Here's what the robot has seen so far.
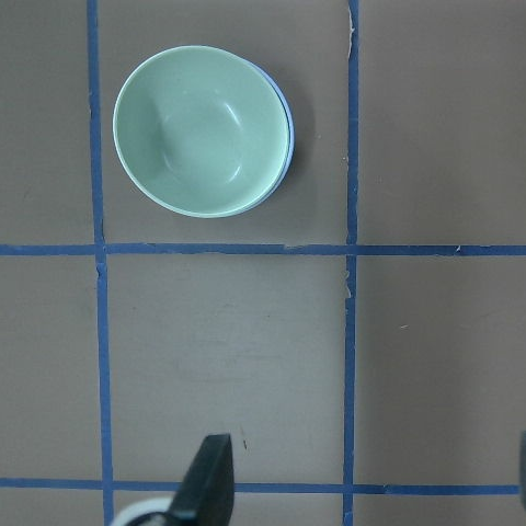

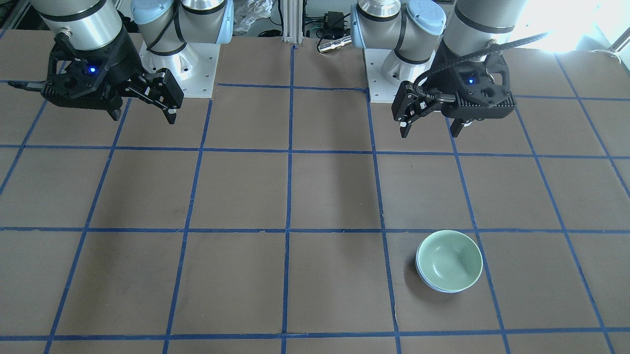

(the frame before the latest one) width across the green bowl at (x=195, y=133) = 0.143 m
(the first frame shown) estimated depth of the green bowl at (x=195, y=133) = 0.461 m
